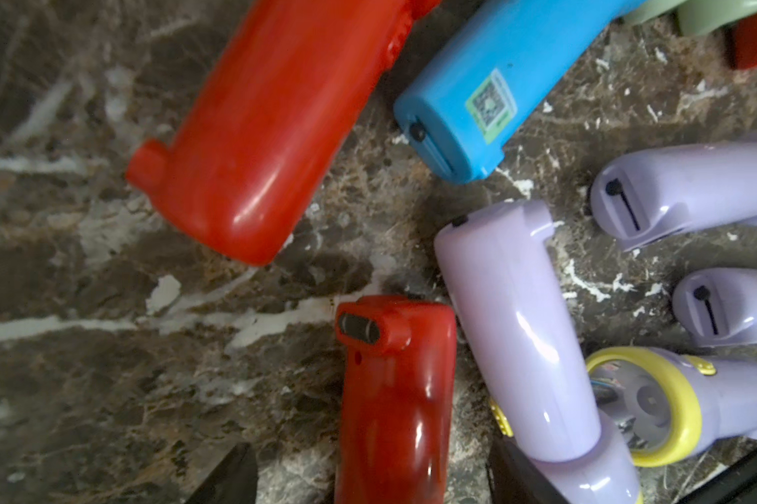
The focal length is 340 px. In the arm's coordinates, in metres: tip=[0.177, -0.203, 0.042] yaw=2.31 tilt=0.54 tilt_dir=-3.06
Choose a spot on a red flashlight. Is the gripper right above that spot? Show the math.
Red flashlight: at (394, 412)
Where the gripper would land: (364, 448)
Offset right in the picture ≈ 0.008 m
Offset up in the picture ≈ 0.012 m
Picture right, in the arm's axes = (cos(yaw), sin(yaw)) = (cos(2.31), sin(2.31)) = (-0.674, 0.739)
Picture up, in the arm's axes = (-sin(yaw), cos(yaw)) = (-0.739, -0.674)
Move = offset right × picture right + offset up × picture up = 0.008 × (-0.674, 0.739) + 0.012 × (-0.739, -0.674) = (-0.014, -0.002) m
Target = tip + move = (0.177, -0.203) + (-0.014, -0.002) = (0.163, -0.205) m
Length of the move = √((-0.014)² + (-0.002)²) = 0.014 m
Lined up (within 0.02 m)? 0.014 < 0.02, so yes
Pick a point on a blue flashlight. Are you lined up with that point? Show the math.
Blue flashlight: at (519, 65)
Where the gripper would land: (364, 448)
Offset right in the picture ≈ 0.049 m
Offset up in the picture ≈ 0.110 m
Picture right, in the arm's axes = (cos(yaw), sin(yaw)) = (cos(2.31), sin(2.31)) = (-0.674, 0.739)
Picture up, in the arm's axes = (-sin(yaw), cos(yaw)) = (-0.739, -0.674)
Move = offset right × picture right + offset up × picture up = 0.049 × (-0.674, 0.739) + 0.110 × (-0.739, -0.674) = (-0.114, -0.038) m
Target = tip + move = (0.177, -0.203) + (-0.114, -0.038) = (0.063, -0.241) m
Length of the move = √((-0.114)² + (-0.038)²) = 0.120 m
Lined up (within 0.02 m)? 0.120 ≥ 0.02, so no
